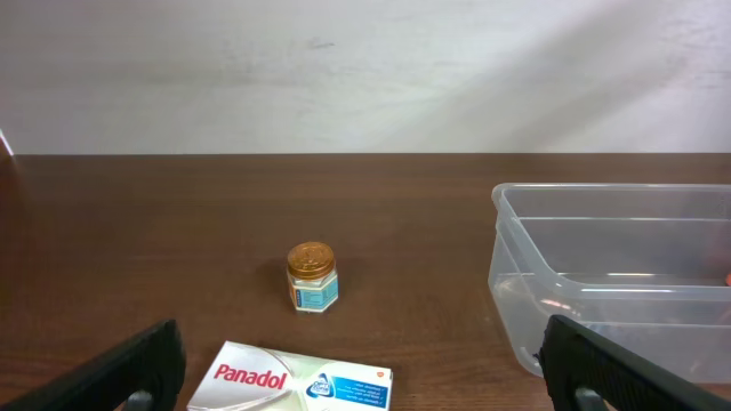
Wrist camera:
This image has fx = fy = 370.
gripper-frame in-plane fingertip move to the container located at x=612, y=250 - 0.234 metres right and 0.119 metres down
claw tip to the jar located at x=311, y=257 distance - 0.220 metres
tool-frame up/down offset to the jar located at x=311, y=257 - 0.102 metres down
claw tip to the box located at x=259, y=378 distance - 0.177 metres
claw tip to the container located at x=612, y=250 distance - 0.345 metres
